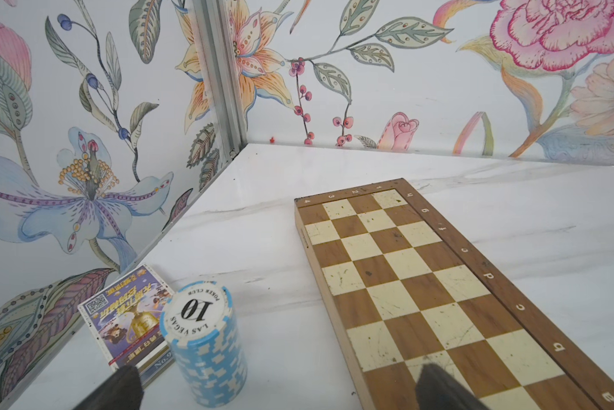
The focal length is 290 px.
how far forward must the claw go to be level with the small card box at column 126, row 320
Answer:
Around 9.8 cm to go.
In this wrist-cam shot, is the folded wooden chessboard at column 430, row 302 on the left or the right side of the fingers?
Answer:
For the folded wooden chessboard at column 430, row 302, it's right.
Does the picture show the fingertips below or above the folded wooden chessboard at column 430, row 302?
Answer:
The fingertips appear below the folded wooden chessboard at column 430, row 302 in the picture.
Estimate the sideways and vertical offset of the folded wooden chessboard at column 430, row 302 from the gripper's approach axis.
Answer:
The gripper should go 9.8 cm to the right and 4.3 cm down.
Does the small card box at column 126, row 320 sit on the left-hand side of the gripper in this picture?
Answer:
Yes.
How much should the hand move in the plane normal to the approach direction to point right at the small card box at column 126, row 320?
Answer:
The sideways and vertical offset from the gripper's axis to the small card box at column 126, row 320 is 11.4 cm to the left and 7.1 cm down.
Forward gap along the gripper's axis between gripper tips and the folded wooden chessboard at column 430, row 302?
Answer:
8.4 cm along the approach axis.
